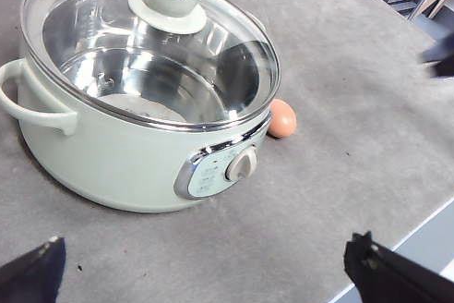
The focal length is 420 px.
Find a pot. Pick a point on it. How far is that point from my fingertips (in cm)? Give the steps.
Where the fingertips would meet: at (207, 249), depth ~ 13.3 cm
Pot: at (127, 137), depth ~ 32.5 cm
Forward = object depth - fingertip depth = 32.5 - 13.3 = 19.2 cm
Right of the fingertips ~ -6.2 cm
Down from the fingertips ~ -4.8 cm
Total distance = sqrt(forward**2 + right**2 + down**2) = sqrt(19.2**2 + (-6.2)**2 + (-4.8)**2) = 20.7 cm
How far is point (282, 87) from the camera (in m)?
0.65
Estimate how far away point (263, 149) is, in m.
0.54
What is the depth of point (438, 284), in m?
0.10
